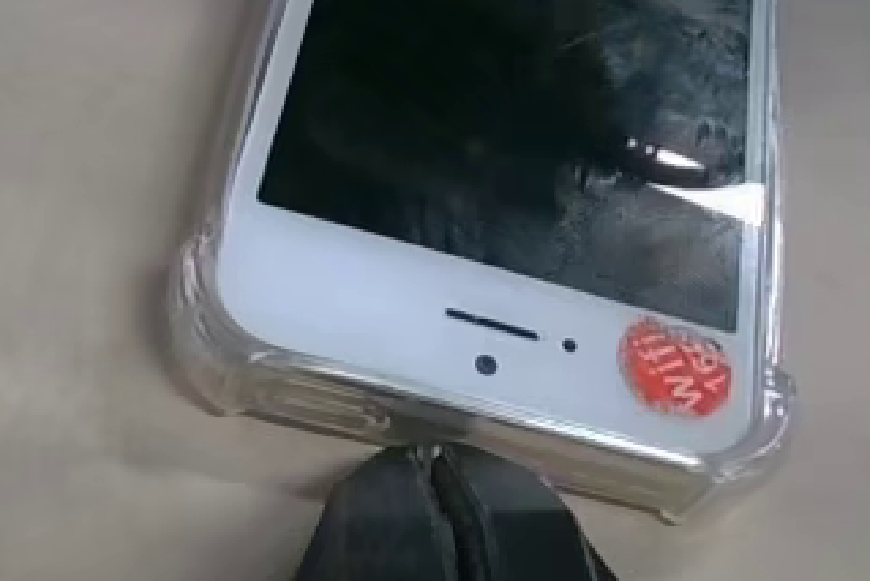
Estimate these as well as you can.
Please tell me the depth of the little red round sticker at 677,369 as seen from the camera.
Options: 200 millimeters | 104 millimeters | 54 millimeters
104 millimeters

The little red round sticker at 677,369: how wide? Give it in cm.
1.2 centimeters

